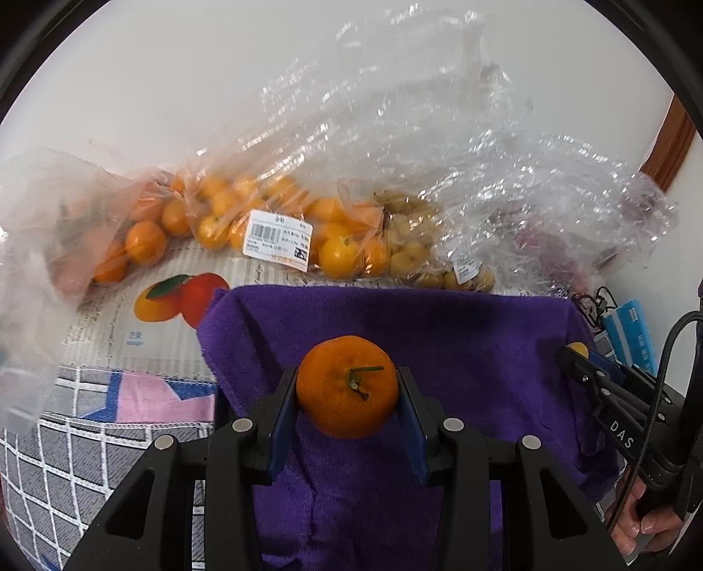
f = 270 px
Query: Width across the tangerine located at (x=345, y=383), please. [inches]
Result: 1.5 inches.
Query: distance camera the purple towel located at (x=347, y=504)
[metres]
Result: 0.127 metres.
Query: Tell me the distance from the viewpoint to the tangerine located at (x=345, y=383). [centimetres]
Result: 9.0 centimetres.
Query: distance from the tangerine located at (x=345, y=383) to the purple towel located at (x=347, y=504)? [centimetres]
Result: 9.7 centimetres.
